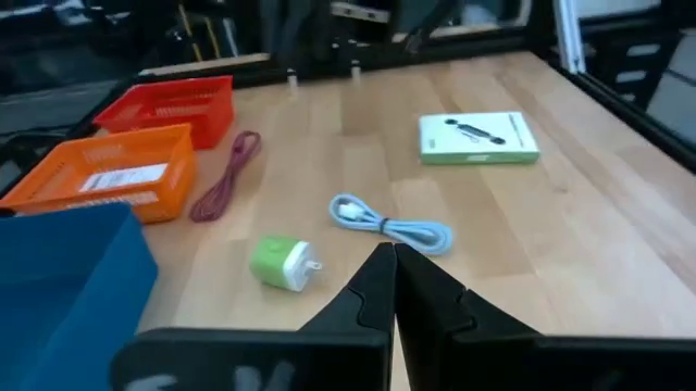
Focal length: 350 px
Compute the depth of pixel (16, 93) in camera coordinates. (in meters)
3.063 m
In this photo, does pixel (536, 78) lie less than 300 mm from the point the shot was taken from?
no
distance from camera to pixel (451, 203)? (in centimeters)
33.5 cm
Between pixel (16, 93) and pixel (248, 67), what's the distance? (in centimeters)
373.1 cm
